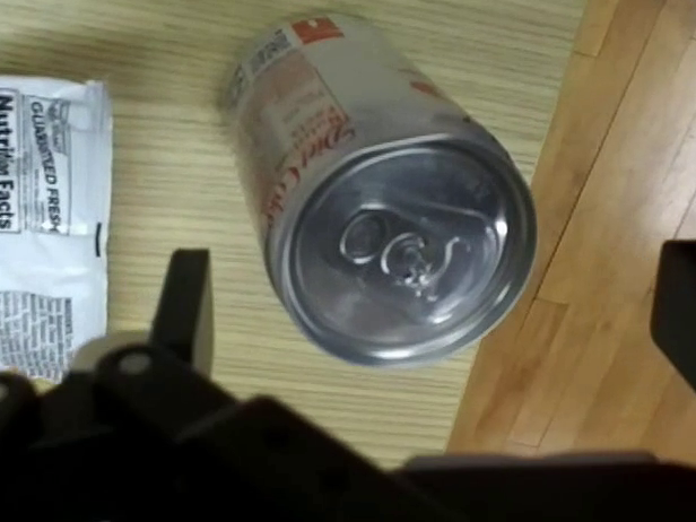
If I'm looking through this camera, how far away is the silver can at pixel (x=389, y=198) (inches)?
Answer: about 6.4 in
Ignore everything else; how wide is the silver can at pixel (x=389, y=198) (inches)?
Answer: about 2.1 in
